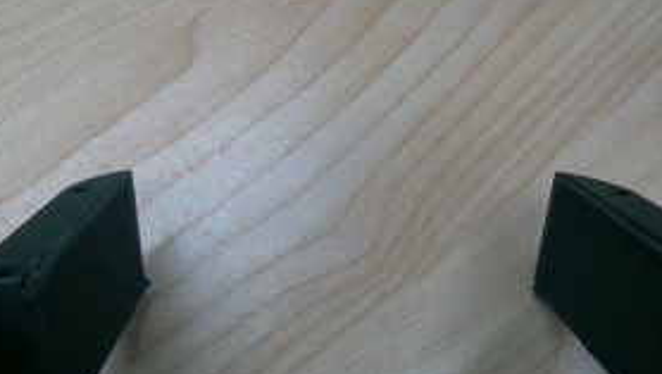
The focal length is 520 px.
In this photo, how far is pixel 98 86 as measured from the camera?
11.8cm

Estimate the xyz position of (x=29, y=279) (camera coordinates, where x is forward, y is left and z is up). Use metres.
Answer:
(0.059, 0.036, -0.011)

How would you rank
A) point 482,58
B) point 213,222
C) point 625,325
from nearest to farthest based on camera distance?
point 625,325, point 213,222, point 482,58

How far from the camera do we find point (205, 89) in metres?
0.12

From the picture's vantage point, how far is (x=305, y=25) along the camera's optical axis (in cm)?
13.0

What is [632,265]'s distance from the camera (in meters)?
0.07

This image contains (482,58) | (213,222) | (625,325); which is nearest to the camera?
(625,325)

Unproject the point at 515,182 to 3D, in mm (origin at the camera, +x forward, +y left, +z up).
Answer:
(113, -39, 1)

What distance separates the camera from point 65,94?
0.384 feet

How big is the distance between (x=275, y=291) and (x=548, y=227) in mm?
50

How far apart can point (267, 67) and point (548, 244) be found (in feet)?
0.24

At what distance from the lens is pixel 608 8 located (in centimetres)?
13.9

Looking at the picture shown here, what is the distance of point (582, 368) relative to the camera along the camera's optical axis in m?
0.10

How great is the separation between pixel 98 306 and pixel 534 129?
0.320 feet

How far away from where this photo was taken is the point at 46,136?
0.11m

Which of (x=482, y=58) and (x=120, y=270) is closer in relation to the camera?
(x=120, y=270)

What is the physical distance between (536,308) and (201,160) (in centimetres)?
7.5

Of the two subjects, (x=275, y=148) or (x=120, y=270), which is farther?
(x=275, y=148)

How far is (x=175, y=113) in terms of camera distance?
116mm

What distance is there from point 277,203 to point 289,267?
0.01 metres

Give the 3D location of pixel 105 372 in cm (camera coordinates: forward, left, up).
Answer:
(9.0, 4.1, -3.4)

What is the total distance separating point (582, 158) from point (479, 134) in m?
0.02

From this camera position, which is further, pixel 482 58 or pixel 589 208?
pixel 482 58
